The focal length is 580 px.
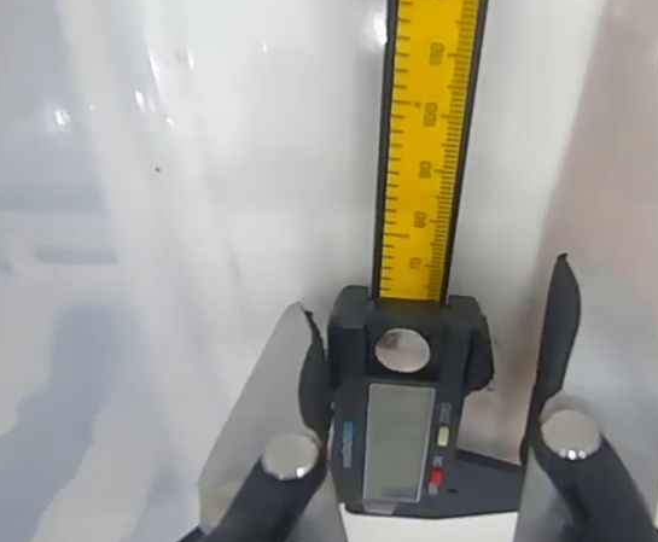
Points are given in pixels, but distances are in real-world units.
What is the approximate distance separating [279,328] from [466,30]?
2.54 inches

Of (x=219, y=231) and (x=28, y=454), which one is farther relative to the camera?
(x=28, y=454)

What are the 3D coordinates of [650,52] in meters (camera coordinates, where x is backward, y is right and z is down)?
(-0.095, 0.056, -0.039)

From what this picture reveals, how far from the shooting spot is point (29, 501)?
0.594ft

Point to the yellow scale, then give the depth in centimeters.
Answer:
(421,7), 8.9 centimeters

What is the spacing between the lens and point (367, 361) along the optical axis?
11.3cm

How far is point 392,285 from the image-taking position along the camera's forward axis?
114 millimetres

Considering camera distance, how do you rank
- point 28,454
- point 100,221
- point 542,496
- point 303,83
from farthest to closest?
point 28,454 → point 100,221 → point 303,83 → point 542,496

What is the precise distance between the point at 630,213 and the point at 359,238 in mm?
56

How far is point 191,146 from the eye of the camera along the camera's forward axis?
0.116 metres

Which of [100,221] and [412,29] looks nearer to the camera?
[412,29]

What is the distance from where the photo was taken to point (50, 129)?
0.385ft

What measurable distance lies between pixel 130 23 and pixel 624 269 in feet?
0.345

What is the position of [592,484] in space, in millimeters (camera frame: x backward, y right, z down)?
(-71, 35, 29)

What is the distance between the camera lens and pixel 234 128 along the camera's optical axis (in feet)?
0.370

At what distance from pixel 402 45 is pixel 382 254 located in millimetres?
37

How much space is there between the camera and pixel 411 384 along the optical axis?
11.3 centimetres

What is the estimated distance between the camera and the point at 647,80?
0.097 m
